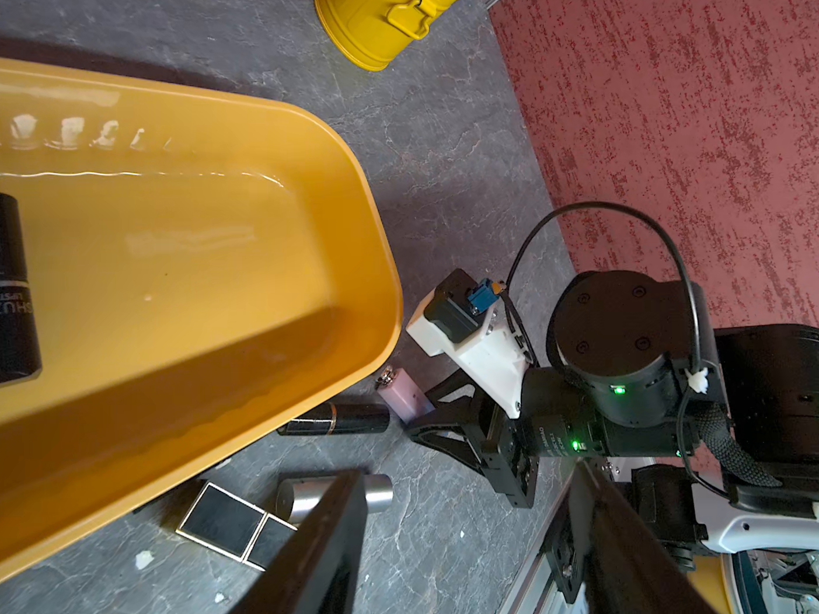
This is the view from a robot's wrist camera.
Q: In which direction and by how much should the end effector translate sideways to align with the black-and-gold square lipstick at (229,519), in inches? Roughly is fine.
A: 5 inches to the left
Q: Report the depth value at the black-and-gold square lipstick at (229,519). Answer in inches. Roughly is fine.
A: Approx. 8 inches
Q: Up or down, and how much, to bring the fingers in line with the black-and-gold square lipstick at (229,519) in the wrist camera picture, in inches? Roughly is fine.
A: 4 inches down
